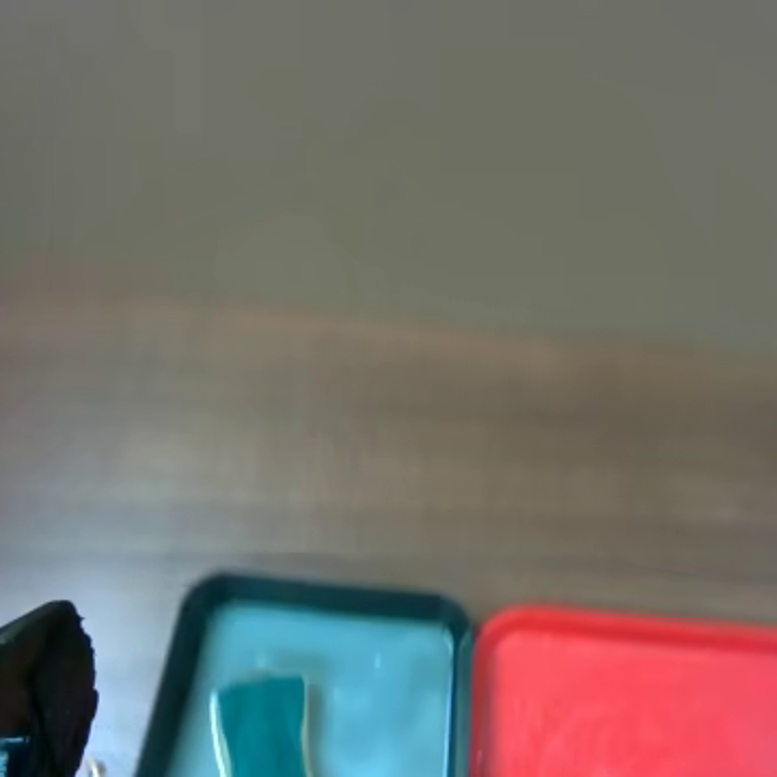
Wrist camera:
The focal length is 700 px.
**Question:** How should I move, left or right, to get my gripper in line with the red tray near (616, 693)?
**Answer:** Right.

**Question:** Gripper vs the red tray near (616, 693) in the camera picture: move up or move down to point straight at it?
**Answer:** Down.

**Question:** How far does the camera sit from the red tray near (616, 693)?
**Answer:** 18.5in.

